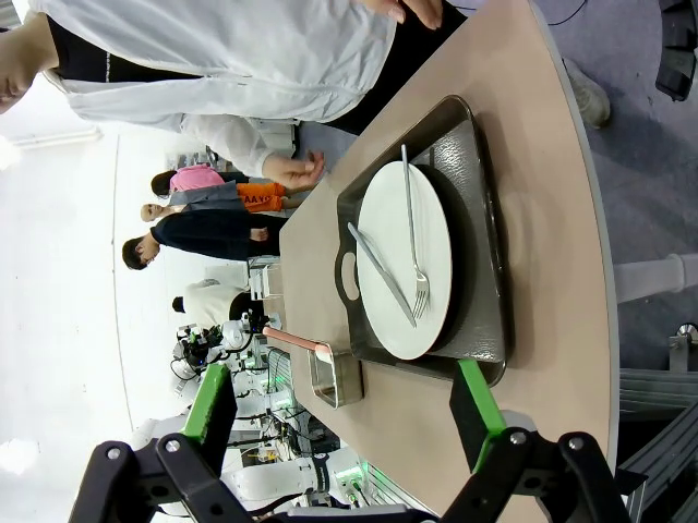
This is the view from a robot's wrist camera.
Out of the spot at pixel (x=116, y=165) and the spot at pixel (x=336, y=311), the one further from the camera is the spot at pixel (x=116, y=165).
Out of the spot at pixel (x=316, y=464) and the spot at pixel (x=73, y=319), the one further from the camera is the spot at pixel (x=73, y=319).
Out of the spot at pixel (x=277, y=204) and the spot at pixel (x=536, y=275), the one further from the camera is the spot at pixel (x=277, y=204).
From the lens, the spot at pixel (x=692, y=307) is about 749 millimetres away.
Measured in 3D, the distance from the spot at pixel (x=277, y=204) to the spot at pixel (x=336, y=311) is 2467 millimetres.
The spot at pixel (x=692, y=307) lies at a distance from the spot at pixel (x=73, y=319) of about 5463 millimetres.
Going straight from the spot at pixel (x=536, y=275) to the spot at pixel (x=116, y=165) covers 5645 millimetres.
